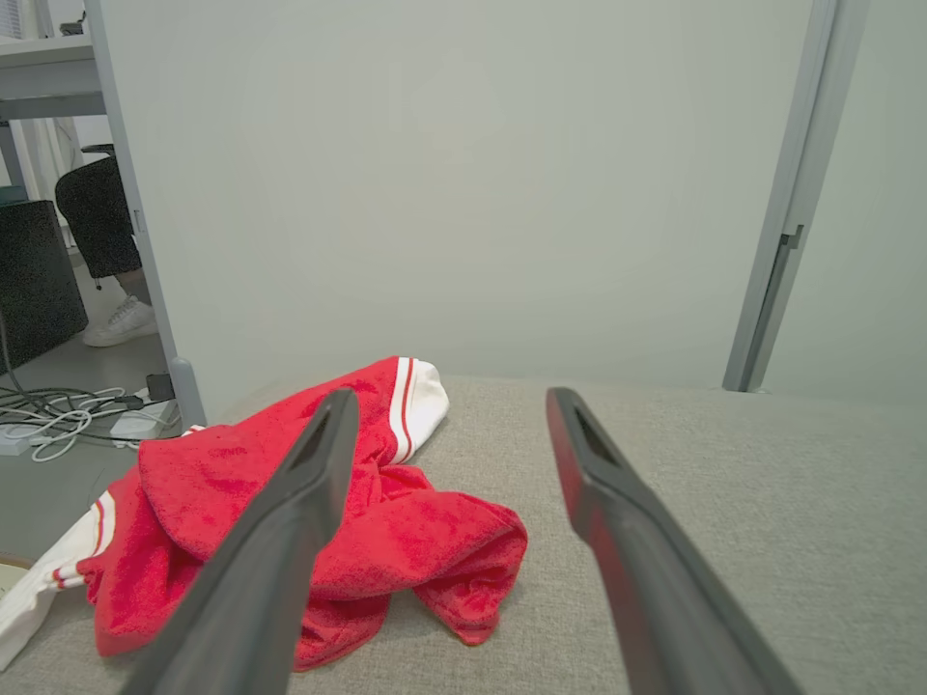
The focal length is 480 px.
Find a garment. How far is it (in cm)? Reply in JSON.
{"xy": [92, 204], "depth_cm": 135.1}
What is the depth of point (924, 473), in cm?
33.9
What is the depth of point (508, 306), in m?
0.76
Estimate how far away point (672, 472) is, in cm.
34.1
